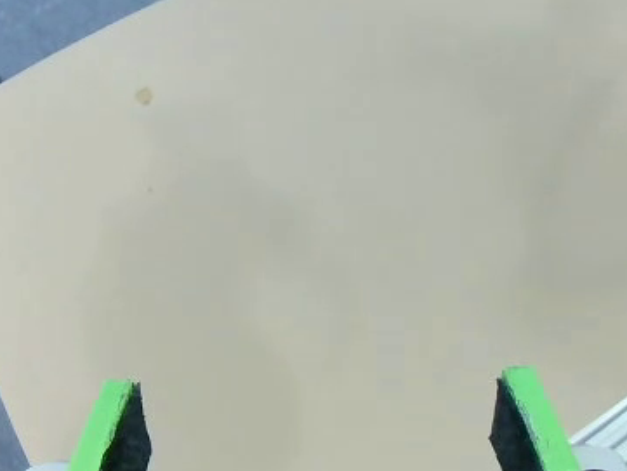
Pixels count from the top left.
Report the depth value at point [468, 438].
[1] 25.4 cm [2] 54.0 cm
2
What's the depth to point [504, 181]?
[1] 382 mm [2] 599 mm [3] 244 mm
2
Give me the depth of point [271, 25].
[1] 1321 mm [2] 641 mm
2
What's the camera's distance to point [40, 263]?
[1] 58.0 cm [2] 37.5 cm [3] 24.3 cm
1
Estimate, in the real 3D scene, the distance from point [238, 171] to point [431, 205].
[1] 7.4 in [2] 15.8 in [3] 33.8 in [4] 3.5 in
1
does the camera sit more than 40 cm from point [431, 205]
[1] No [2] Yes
2
